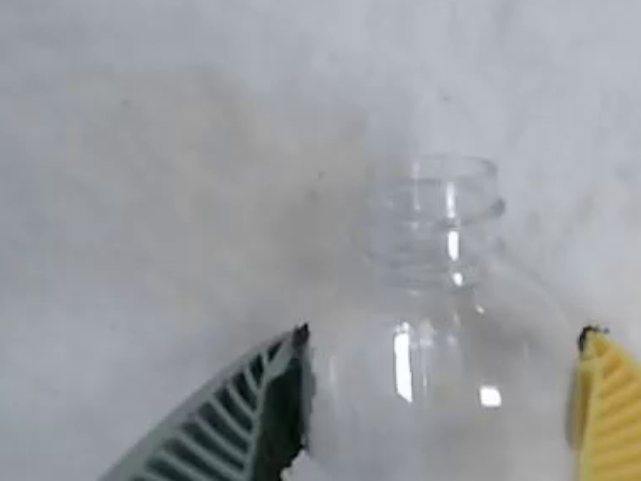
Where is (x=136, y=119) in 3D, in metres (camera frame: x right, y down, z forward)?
(-0.031, -0.020, 0.132)

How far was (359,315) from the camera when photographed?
13.0 centimetres

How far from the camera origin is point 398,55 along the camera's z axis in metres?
0.124

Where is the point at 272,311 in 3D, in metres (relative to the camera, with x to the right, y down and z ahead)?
(-0.008, 0.013, 0.138)

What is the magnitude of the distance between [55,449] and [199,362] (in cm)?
3.3

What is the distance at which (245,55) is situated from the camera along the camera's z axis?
5.01 inches

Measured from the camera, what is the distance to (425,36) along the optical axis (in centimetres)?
12.3

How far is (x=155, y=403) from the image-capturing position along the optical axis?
146 millimetres

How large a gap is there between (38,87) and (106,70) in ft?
0.039

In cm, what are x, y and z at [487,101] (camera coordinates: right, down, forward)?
(2.7, -2.3, 12.4)

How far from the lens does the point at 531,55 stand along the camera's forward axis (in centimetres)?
12.1

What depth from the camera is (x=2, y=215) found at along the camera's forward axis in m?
0.139

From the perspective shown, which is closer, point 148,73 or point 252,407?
point 252,407

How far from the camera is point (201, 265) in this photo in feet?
0.451

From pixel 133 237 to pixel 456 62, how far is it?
0.063 m

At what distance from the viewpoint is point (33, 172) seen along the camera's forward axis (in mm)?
137

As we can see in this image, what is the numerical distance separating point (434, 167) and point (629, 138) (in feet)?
0.107

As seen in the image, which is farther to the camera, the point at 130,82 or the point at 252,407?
the point at 130,82

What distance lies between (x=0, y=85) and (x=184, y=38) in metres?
0.032

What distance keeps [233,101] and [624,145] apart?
6.5 cm
